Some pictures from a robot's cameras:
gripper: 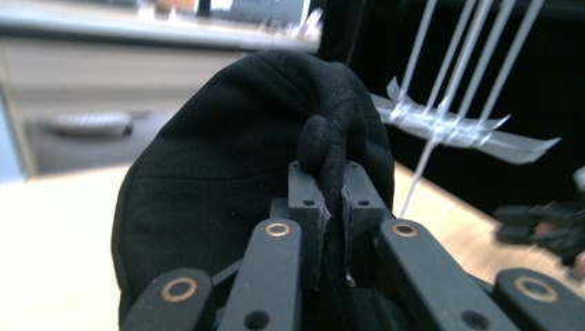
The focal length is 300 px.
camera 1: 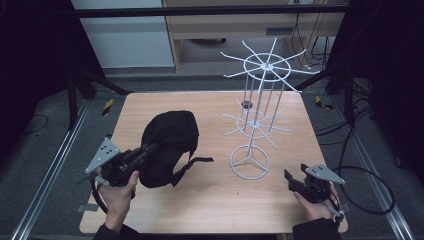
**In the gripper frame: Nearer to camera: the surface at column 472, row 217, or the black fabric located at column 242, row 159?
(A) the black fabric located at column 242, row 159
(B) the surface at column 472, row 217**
A

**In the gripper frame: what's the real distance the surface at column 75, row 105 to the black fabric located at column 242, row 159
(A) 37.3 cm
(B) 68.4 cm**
B

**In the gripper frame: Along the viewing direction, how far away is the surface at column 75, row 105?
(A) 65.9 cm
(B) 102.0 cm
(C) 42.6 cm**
A

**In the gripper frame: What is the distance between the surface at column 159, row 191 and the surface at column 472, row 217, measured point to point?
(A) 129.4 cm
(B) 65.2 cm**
B

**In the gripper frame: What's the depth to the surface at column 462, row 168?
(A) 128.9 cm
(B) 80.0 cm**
B

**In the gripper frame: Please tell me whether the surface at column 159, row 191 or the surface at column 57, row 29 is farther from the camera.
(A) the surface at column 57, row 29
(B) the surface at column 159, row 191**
A

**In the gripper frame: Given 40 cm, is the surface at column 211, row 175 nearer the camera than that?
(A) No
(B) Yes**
B

